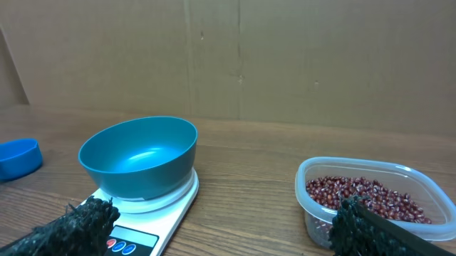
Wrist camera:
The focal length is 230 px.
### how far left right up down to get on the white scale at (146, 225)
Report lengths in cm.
10.4 cm to the left, 16.8 cm down.

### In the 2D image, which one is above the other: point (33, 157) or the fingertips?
Point (33, 157).

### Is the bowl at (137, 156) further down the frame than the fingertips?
No.

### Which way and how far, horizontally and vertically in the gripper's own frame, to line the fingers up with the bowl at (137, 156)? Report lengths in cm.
15.8 cm to the left, 14.5 cm down.

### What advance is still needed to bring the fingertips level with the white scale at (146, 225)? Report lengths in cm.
Around 14.6 cm.

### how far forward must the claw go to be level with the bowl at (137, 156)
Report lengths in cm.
Around 27.5 cm.

